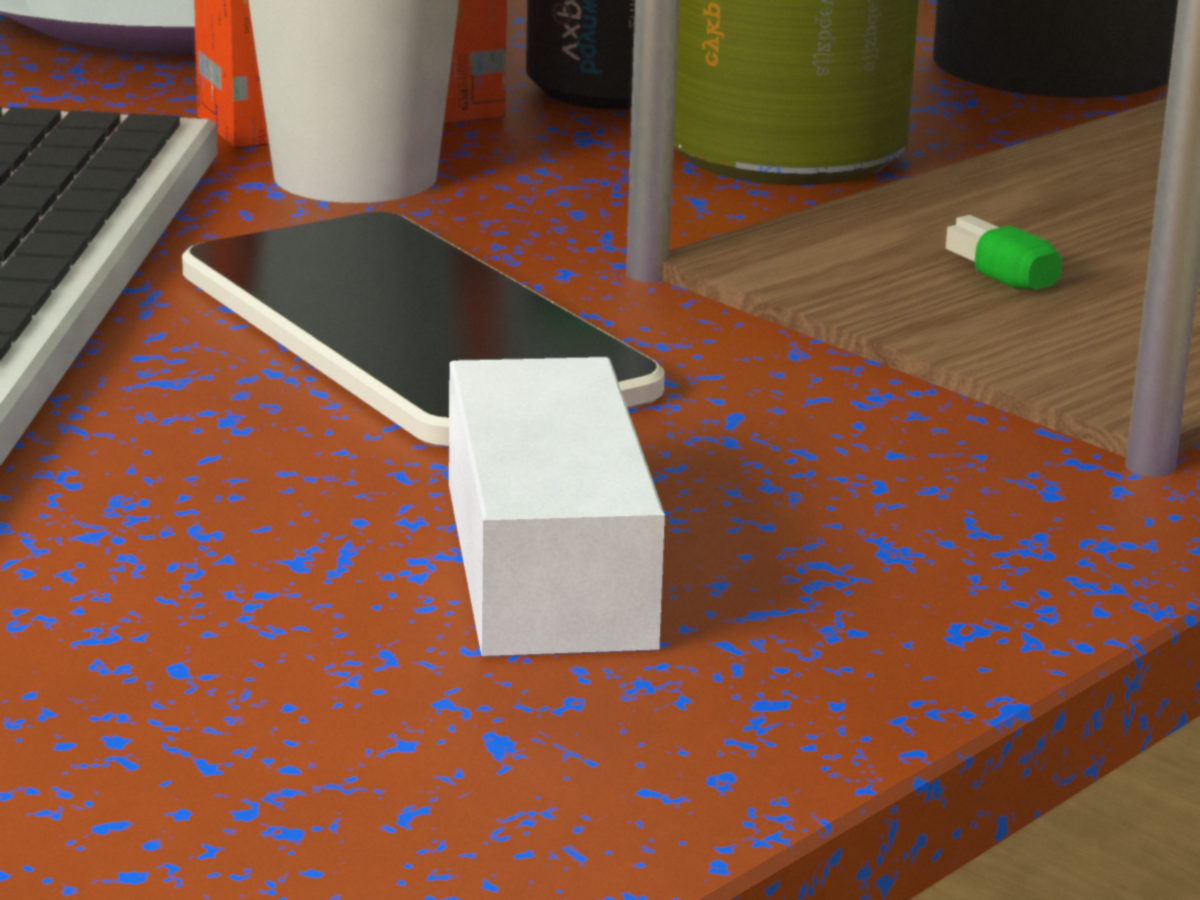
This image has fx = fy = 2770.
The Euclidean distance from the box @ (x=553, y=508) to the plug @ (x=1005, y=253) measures 0.246m.
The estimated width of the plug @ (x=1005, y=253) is 0.016m.
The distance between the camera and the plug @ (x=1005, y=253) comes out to 0.777m.
